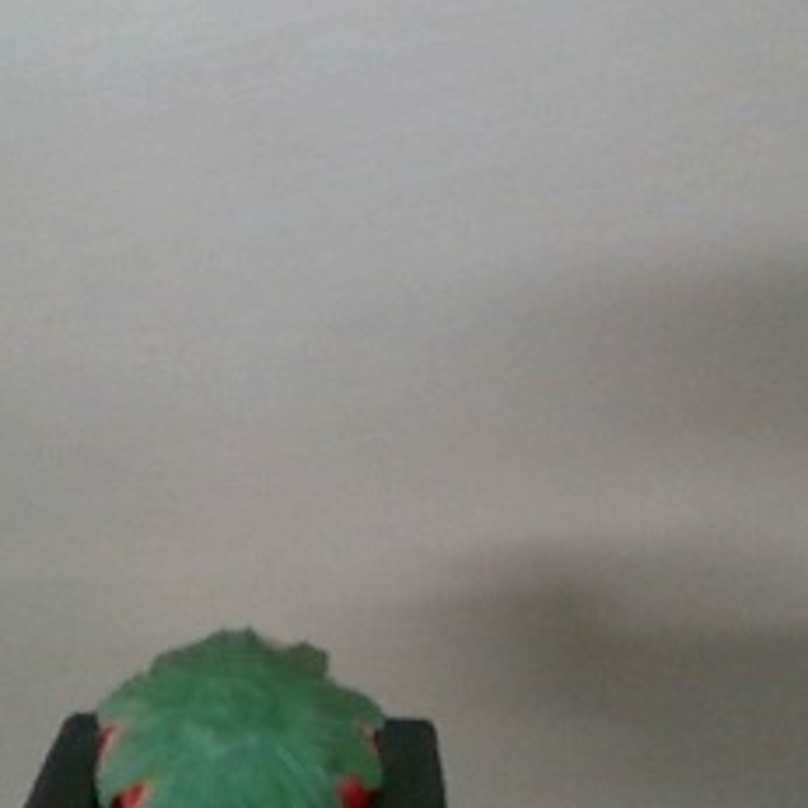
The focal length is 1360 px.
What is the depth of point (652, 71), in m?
0.214
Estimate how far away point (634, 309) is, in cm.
22.0
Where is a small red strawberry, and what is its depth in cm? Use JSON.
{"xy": [239, 771], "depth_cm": 13.3}
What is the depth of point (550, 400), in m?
0.225
